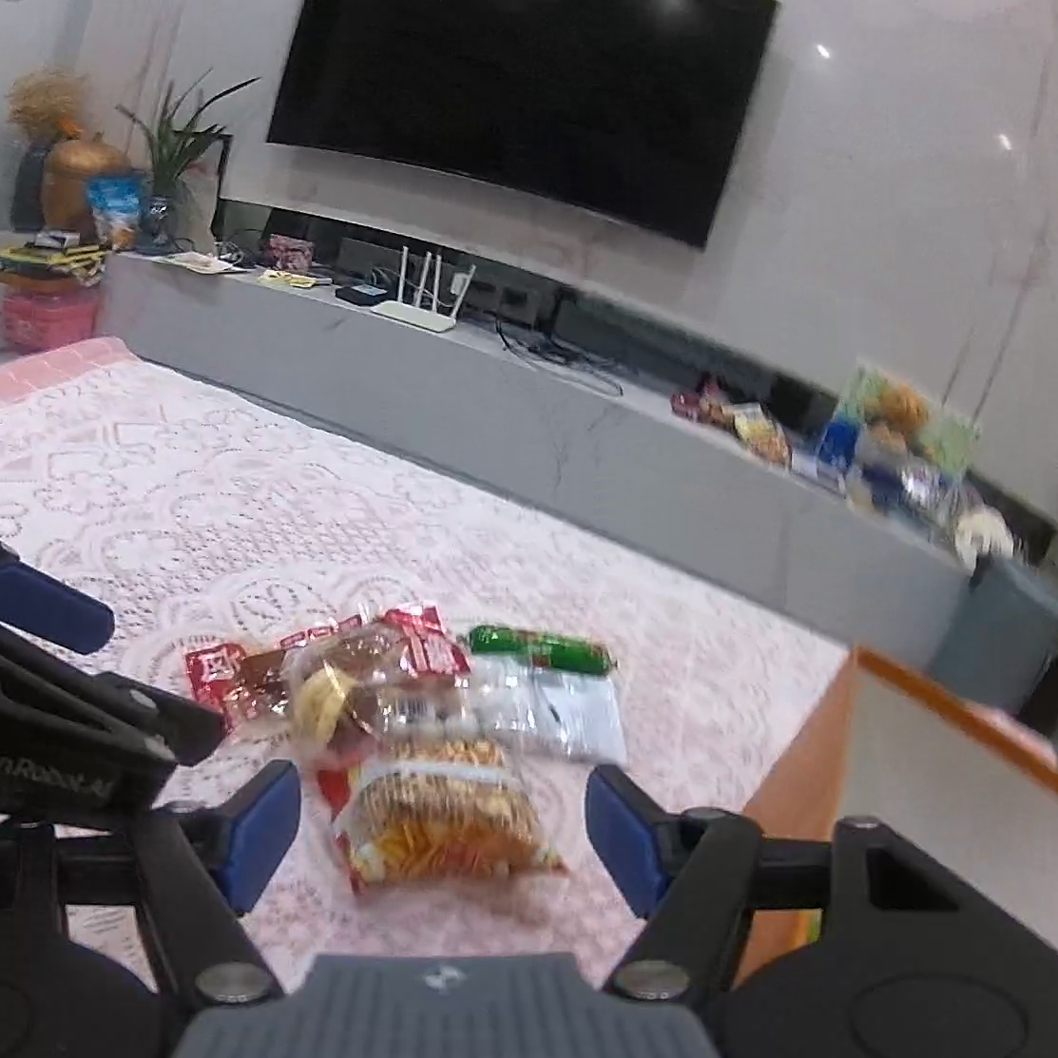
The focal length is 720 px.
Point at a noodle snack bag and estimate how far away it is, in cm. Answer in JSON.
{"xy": [448, 814], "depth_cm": 25.4}
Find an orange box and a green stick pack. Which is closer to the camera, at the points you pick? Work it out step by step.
Orange box: pixel (980, 823), depth ≈ 27.4 cm
Green stick pack: pixel (538, 647), depth ≈ 40.0 cm
Compare the depths: 27.4 < 40.0
Closer: orange box
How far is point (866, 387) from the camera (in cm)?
143.3
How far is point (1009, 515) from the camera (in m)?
1.411
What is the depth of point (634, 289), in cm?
158.6
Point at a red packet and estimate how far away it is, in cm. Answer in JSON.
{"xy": [258, 676], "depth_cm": 33.0}
